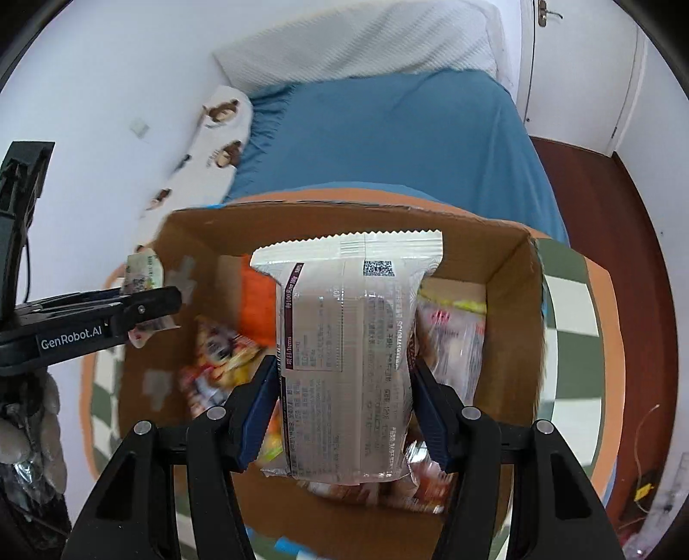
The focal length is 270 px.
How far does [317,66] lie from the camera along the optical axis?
3.347 feet

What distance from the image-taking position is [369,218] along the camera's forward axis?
0.603 ft

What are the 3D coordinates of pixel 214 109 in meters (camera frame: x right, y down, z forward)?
(-0.638, -0.896, 0.975)

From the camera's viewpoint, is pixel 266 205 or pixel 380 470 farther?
pixel 266 205

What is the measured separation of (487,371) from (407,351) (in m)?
0.154

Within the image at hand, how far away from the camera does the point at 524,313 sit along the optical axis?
15.4cm

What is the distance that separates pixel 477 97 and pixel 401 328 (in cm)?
117.2

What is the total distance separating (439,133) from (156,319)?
3.095 feet

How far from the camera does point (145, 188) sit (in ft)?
2.805

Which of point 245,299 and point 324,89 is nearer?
point 245,299

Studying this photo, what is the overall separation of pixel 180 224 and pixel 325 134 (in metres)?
0.868

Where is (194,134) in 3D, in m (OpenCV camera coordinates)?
(-0.760, -0.801, 1.035)

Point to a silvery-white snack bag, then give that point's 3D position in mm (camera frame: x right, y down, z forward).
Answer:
(349, 353), at (2, 22, 92)

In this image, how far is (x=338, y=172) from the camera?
0.826m

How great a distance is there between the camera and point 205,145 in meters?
0.972

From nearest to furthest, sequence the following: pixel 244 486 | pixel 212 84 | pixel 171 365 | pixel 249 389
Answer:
1. pixel 249 389
2. pixel 244 486
3. pixel 171 365
4. pixel 212 84

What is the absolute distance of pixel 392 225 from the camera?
0.183m

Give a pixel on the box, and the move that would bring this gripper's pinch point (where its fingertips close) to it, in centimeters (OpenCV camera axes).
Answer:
(513, 302), offset (12.8, -2.8, 4.4)

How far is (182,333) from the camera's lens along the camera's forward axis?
26.7 centimetres
